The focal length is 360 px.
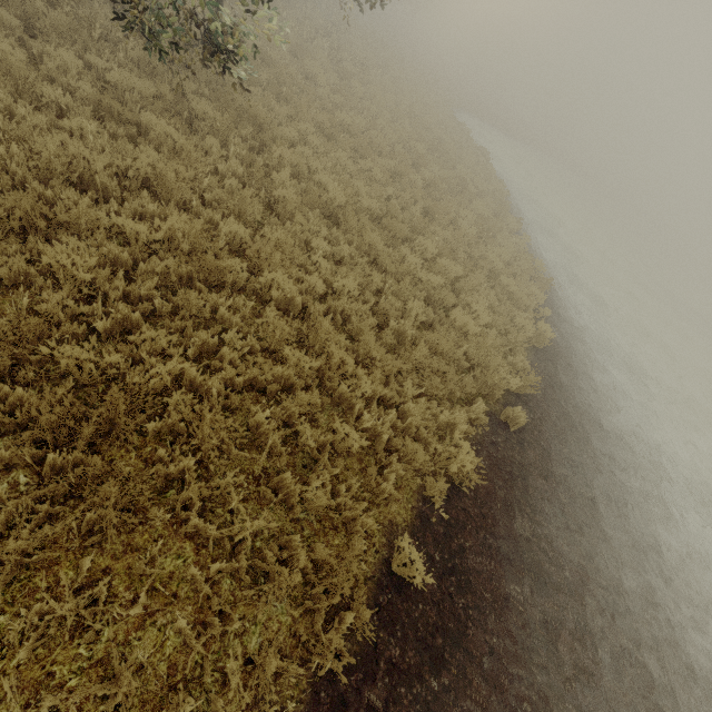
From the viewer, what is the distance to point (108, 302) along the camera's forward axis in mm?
4191

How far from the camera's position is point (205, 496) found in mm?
3748

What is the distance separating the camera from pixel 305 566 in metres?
3.65

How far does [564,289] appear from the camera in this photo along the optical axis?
50.3 ft

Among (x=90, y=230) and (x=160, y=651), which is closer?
(x=160, y=651)

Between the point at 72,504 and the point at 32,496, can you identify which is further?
the point at 72,504

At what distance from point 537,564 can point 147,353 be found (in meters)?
6.33

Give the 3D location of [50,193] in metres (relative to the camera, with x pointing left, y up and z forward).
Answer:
(3.96, 2.11, 4.61)

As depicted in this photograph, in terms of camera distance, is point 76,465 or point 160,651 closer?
point 160,651

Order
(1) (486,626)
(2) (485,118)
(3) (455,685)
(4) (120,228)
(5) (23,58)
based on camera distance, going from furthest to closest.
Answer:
(2) (485,118) → (5) (23,58) → (4) (120,228) → (1) (486,626) → (3) (455,685)

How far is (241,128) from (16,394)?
25.6ft

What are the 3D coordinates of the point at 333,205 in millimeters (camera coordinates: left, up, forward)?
(530, 3500, 8266)

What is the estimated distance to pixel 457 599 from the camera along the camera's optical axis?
4.52 metres

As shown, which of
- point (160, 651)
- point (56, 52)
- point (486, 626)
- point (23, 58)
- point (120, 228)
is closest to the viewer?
point (160, 651)

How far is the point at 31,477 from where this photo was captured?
124 inches

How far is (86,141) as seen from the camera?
5.38 meters

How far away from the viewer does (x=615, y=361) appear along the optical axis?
523 inches

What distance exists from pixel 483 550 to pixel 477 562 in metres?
0.23

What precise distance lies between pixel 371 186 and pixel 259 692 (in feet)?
35.8

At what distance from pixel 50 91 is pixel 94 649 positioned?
7.76m

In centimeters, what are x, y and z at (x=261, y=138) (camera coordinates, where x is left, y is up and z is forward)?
(220, 509, 833)

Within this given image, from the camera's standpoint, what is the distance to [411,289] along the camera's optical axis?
7.72 m
